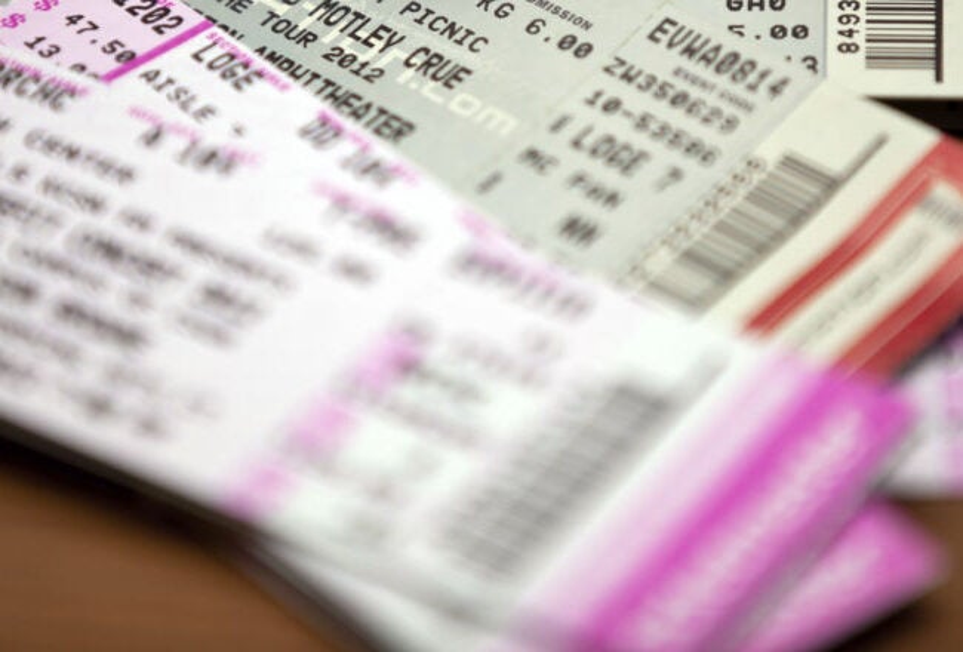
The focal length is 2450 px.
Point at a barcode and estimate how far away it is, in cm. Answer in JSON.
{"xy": [753, 230], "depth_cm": 30.9}
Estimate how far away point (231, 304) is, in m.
0.290
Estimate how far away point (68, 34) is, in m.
0.327
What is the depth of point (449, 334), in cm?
28.7
